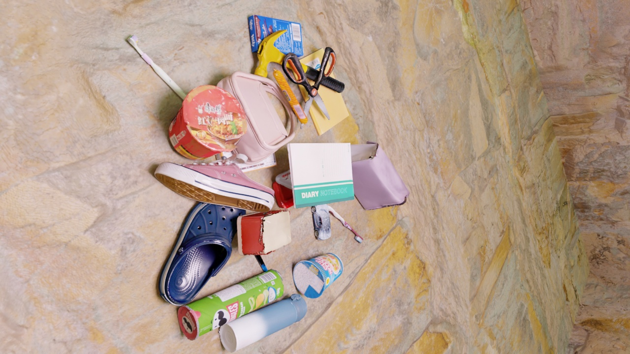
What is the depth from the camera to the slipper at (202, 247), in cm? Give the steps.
Opposite edges: (221, 205), (176, 305)
Physical size across the line of sight ≈ 22.3 cm
Size in the image = √((221 − 176)² + (305 − 205)²) = 110 px
Focal length ≈ 450 px
Distance from the camera = focal length × physical size ÷ size in the image = 450 × 22.3 ÷ 110 = 91.2 cm
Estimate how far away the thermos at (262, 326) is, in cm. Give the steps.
Opposite edges: (220, 341), (305, 302)
Physical size across the line of sight ≈ 21.4 cm
Size in the image = √((305 − 220)² + (341 − 302)²) = 94 px
Distance from the camera = focal length × physical size ÷ size in the image = 450 × 21.4 ÷ 94 = 102.4 cm
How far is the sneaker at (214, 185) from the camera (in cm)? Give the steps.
Opposite edges: (155, 170), (274, 191)
Physical size across the line of sight ≈ 24.4 cm
Size in the image = √((274 − 155)² + (191 − 170)²) = 121 px
Distance from the camera = focal length × physical size ÷ size in the image = 450 × 24.4 ÷ 121 = 90.7 cm
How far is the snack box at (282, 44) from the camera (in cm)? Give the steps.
Opposite edges: (249, 33), (302, 38)
Physical size across the line of sight ≈ 13.3 cm
Size in the image = √((302 − 249)² + (38 − 33)²) = 53 px
Distance from the camera = focal length × physical size ÷ size in the image = 450 × 13.3 ÷ 53 = 112.9 cm
